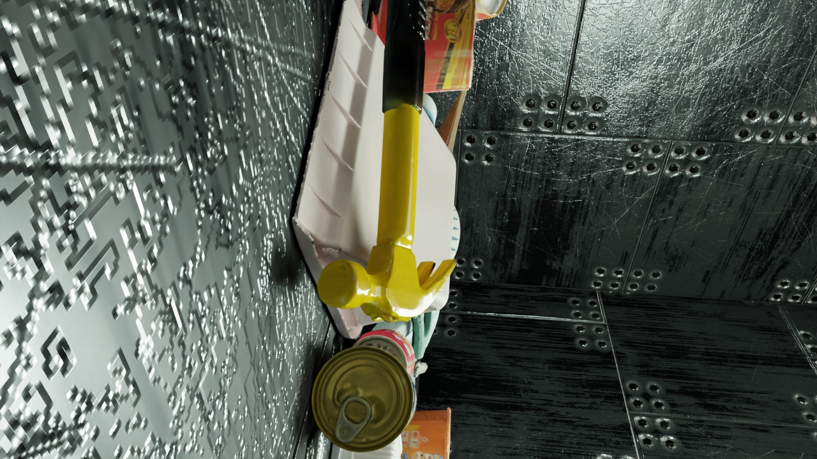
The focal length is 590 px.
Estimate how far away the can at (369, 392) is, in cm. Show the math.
Edge pixels: (364, 346), (364, 452)
Physical size ~ 8.7 cm
Size in pixels = 452 - 346 = 106 px
Distance = focal length * physical size / size in pixels = 590 * 8.7 / 106 = 48.4 cm
